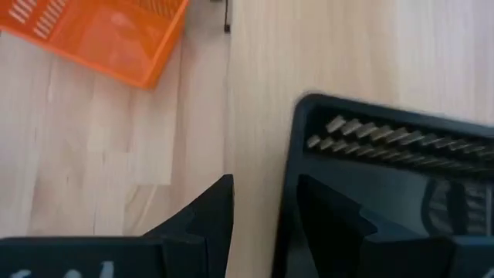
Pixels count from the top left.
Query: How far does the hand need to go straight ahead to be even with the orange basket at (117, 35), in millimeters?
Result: 224 millimeters
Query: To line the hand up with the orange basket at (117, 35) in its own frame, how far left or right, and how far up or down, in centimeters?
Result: Left: 16.1 centimeters, then up: 6.7 centimeters
